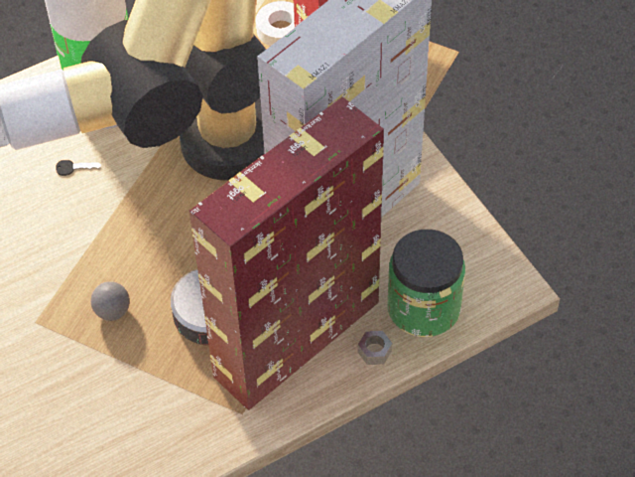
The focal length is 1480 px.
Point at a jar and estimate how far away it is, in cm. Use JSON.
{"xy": [426, 282], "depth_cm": 153.4}
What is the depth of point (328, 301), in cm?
154.0
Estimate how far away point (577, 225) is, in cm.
260.5
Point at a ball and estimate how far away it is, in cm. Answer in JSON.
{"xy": [110, 301], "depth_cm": 160.0}
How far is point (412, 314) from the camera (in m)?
1.58
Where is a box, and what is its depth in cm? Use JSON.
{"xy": [291, 250], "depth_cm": 140.7}
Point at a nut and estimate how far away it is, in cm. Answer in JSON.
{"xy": [374, 339], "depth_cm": 160.3}
